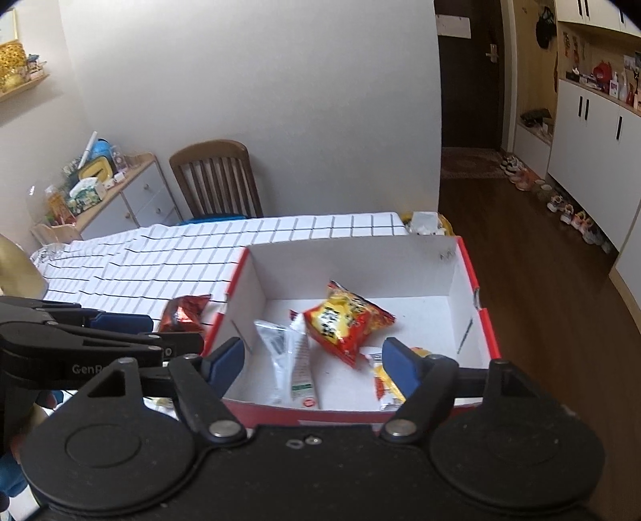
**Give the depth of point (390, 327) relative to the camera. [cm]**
Roughly 38.1 cm.

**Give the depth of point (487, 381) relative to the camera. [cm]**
Roughly 7.4 cm.

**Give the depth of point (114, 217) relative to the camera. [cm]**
Roughly 96.0 cm.

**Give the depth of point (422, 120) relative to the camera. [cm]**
Roughly 101.5 cm.

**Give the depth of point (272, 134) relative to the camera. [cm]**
Roughly 112.6 cm.

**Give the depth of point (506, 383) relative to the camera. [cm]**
Roughly 7.5 cm.

